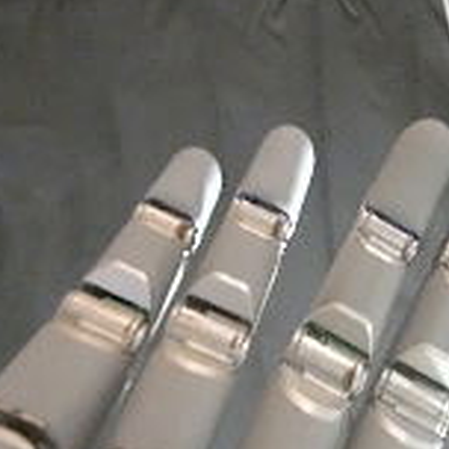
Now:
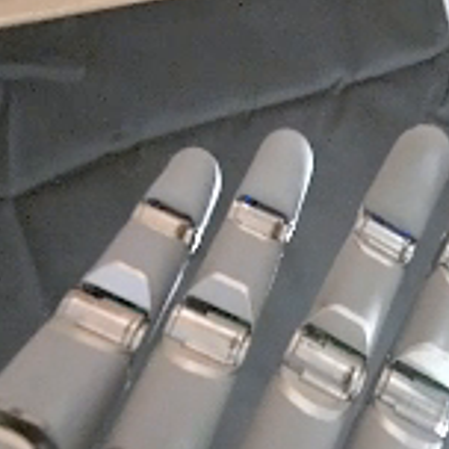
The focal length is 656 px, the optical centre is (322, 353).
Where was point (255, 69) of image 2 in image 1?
out of view
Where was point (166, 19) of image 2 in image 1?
out of view
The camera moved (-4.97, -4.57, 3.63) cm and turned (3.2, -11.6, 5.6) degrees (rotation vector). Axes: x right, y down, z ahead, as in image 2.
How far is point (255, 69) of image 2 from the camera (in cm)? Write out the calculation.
In image 1: out of view, so can't triangulate
Depth by eye ≈ 51.7 cm
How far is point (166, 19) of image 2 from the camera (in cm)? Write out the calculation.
In image 1: out of view, so can't triangulate
Depth by eye ≈ 49.9 cm
